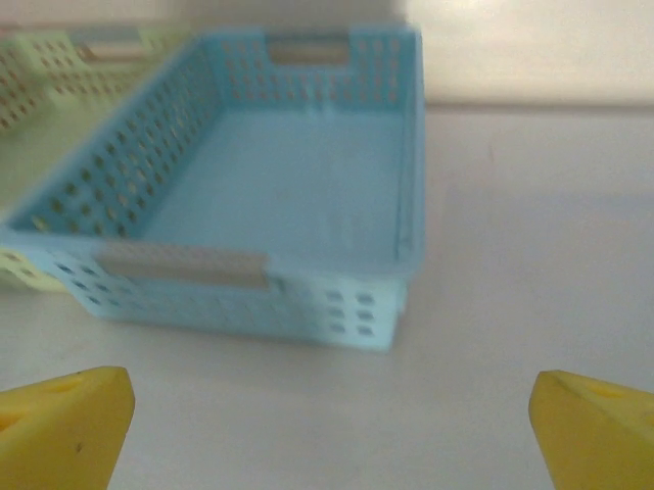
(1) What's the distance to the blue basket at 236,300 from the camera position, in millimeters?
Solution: 202
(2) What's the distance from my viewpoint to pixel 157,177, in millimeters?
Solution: 320
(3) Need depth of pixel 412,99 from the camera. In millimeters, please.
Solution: 299
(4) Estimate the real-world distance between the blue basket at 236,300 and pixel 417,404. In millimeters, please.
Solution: 106
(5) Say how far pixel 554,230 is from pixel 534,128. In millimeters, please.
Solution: 143
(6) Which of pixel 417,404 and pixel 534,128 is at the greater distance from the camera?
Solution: pixel 534,128
